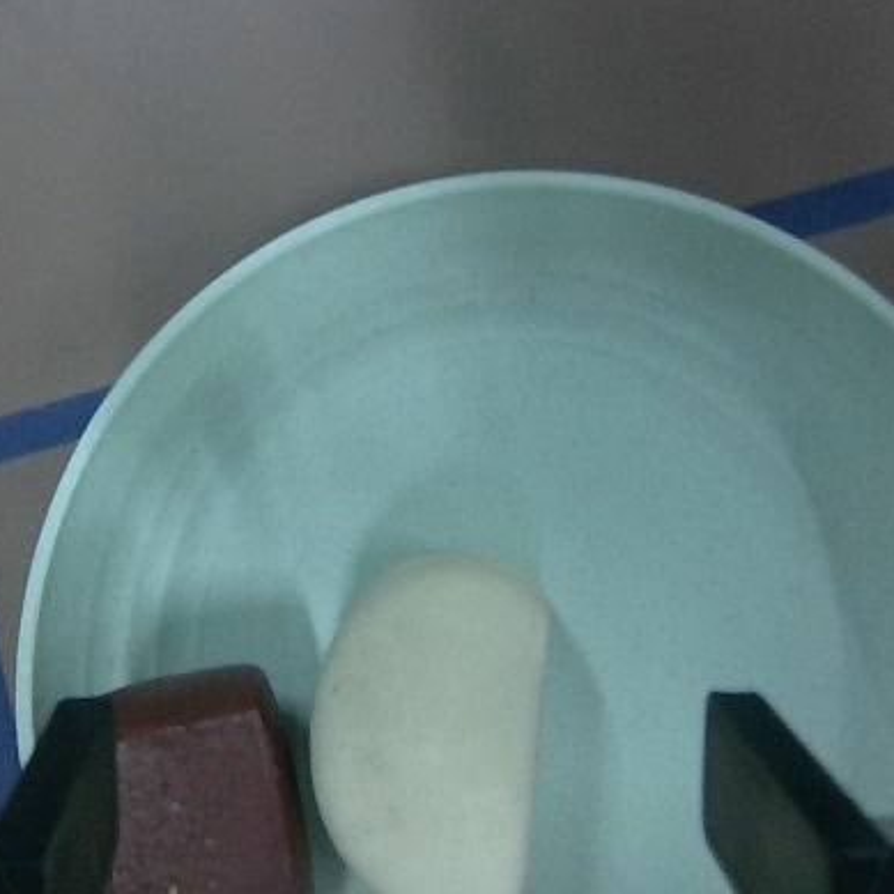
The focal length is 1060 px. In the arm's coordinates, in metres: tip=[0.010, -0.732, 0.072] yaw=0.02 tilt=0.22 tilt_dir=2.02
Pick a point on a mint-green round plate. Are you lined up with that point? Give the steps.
Mint-green round plate: pixel (603, 387)
Where the gripper would land: (407, 683)
Error right in the image: about 0.042 m
Error up in the image: about 0.054 m
Image right, in the arm's axes = (cos(yaw), sin(yaw)) = (cos(0.02), sin(0.02)) = (1.000, 0.020)
Image up, in the arm's axes = (-sin(yaw), cos(yaw)) = (-0.020, 1.000)
Move = error right * image right + error up * image up = 0.042 * (1.000, 0.020) + 0.054 * (-0.020, 1.000) = (0.041, 0.055) m
Target = tip + move = (0.010, -0.732) + (0.041, 0.055) = (0.051, -0.677) m
Distance to move = sqrt(0.041^2 + 0.055^2) = 0.069 m
Lined up (within 0.02 m)? 0.069 >= 0.02, so no
